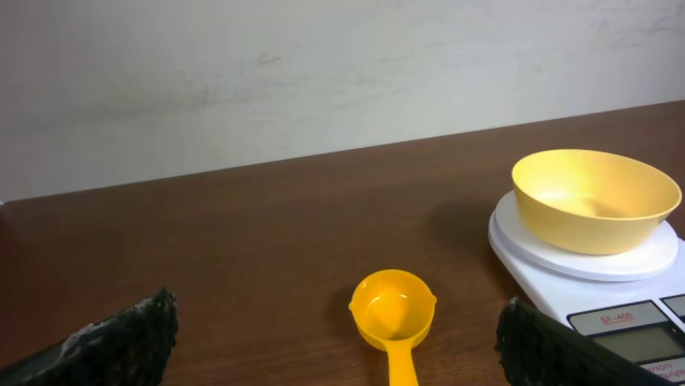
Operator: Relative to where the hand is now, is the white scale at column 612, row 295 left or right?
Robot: Right, judging by the image.
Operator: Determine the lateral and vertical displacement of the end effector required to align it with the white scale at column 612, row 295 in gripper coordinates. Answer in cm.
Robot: To center the white scale at column 612, row 295 on the tool axis, the gripper moves 20.9 cm right and 11.5 cm down.
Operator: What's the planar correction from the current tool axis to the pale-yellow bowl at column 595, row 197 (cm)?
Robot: To line the gripper up with the pale-yellow bowl at column 595, row 197 in its own frame, it should move 24.7 cm right and 8.0 cm down.
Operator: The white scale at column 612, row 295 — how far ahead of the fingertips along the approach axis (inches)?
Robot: The white scale at column 612, row 295 is 5.3 in ahead.
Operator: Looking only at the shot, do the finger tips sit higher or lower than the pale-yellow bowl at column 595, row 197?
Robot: In the shot, the finger tips appear lower than the pale-yellow bowl at column 595, row 197.
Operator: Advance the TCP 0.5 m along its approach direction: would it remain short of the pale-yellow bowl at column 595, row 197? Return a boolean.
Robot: False
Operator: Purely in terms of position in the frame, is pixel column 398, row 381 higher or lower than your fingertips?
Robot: Pixel column 398, row 381 is lower in the frame.
